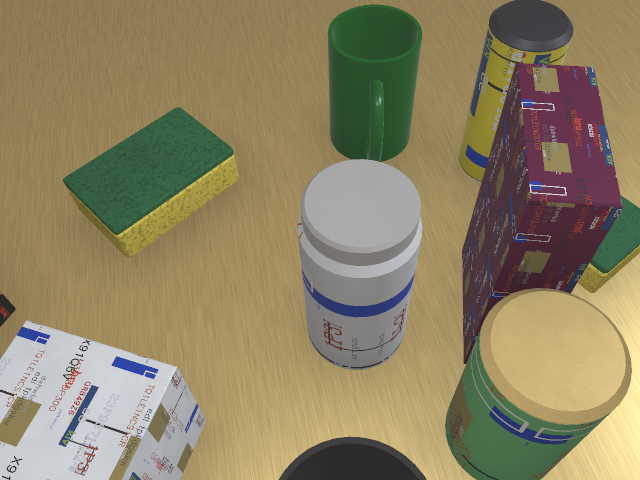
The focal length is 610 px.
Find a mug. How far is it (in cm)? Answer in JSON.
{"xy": [373, 80], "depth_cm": 42.8}
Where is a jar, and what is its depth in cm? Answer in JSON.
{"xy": [358, 260], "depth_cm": 28.9}
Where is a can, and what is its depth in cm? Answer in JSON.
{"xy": [535, 385], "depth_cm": 25.9}
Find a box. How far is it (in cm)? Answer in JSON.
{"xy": [539, 192], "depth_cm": 25.8}
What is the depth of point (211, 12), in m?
0.627
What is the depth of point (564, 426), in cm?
25.6
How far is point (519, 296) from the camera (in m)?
0.284
